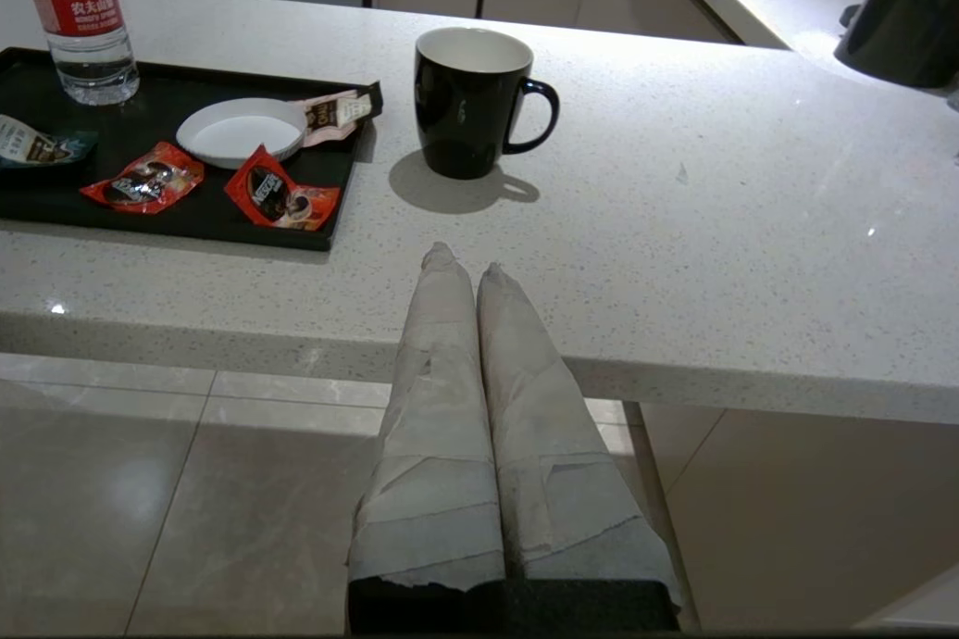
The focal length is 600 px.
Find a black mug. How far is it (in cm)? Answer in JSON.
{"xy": [470, 106], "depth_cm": 43.2}
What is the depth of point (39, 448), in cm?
118.6
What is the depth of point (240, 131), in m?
0.49
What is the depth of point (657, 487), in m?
1.22
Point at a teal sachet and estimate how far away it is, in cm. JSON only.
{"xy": [26, 144], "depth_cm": 43.9}
